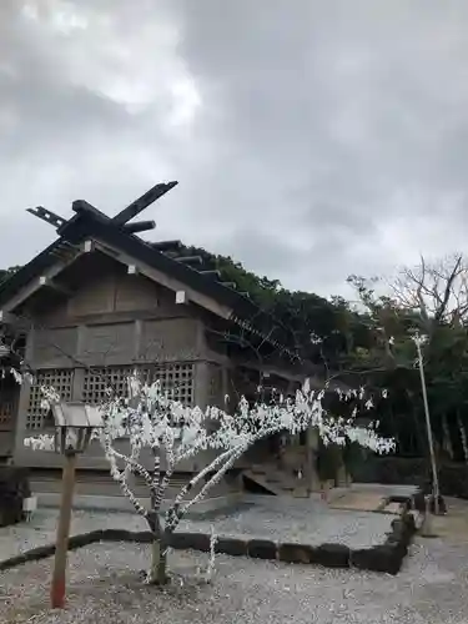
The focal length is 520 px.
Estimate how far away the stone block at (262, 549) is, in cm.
611.7
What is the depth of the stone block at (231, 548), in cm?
628.9
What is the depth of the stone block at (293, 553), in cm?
595.7
